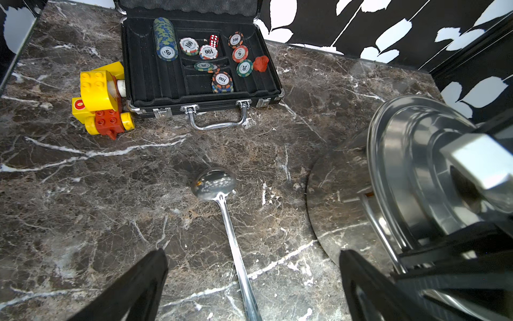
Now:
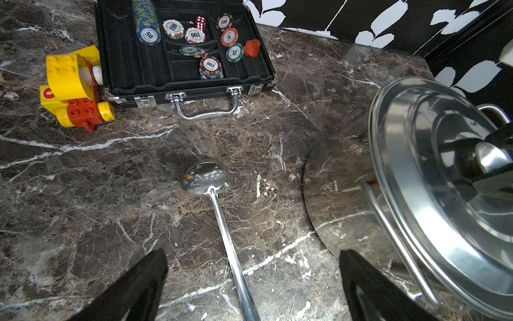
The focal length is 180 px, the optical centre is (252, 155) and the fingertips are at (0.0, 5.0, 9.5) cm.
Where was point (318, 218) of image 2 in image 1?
[321, 227]
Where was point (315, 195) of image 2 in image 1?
[318, 205]
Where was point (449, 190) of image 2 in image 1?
[442, 202]
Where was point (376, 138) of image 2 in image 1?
[374, 152]
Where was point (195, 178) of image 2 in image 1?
[206, 185]
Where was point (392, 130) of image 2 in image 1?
[390, 146]
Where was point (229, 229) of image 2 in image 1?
[235, 234]
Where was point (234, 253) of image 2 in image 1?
[240, 257]
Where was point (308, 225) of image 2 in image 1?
[311, 233]
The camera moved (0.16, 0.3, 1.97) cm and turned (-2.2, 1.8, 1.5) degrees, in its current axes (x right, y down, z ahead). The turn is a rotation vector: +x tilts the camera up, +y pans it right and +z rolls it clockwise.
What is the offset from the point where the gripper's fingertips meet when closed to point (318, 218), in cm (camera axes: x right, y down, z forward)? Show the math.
Same point in image 1: (321, 227)
Lens distortion: small
With the camera's turn undone = (321, 227) rotated by (2.2, -1.8, -1.5) degrees = (315, 217)
Shift in x = 315 - 318 = -3 px, too small to triangulate
Depth: about 28.6 cm
Right of the camera: about 10.6 cm
Down from the camera: about 9.3 cm
Offset = (right, down, depth) - fingertips = (10.6, 9.3, 28.6) - (0.0, 5.0, 9.5) = (10.6, 4.3, 19.1) cm
Between the fingers? no
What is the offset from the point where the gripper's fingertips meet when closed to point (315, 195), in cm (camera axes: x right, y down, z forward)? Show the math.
Same point in image 1: (318, 205)
Lens distortion: small
With the camera's turn undone = (318, 205) rotated by (2.2, -1.8, -1.5) degrees = (312, 196)
Shift in x = 312 - 315 = -3 px, too small to triangulate
Depth: about 28.8 cm
Right of the camera: about 10.2 cm
Down from the camera: about 6.0 cm
Offset = (right, down, depth) - fingertips = (10.2, 6.0, 28.8) - (0.0, 5.0, 9.5) = (10.2, 1.0, 19.3) cm
Between the fingers? no
